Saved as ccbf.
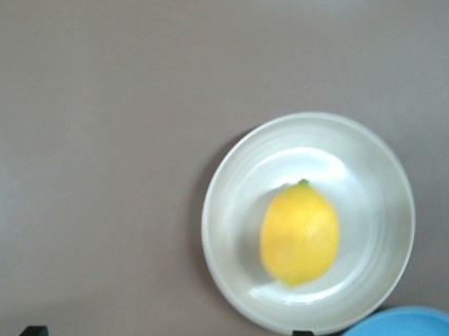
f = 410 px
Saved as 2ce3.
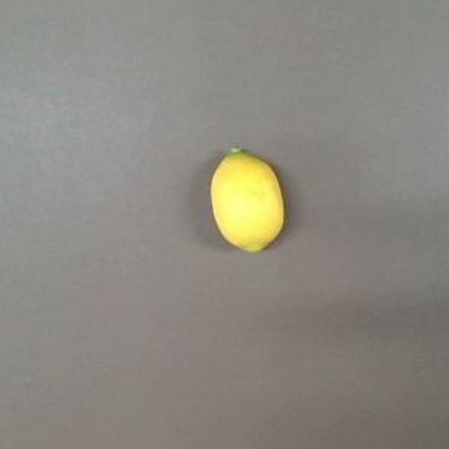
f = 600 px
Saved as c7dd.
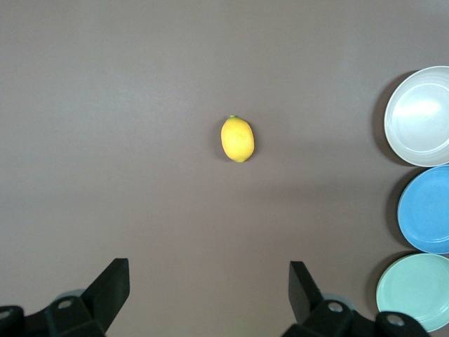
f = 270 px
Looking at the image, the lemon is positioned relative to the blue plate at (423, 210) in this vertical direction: up.
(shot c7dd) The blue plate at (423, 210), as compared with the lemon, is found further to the right in the image.
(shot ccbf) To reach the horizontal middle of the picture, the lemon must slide left.
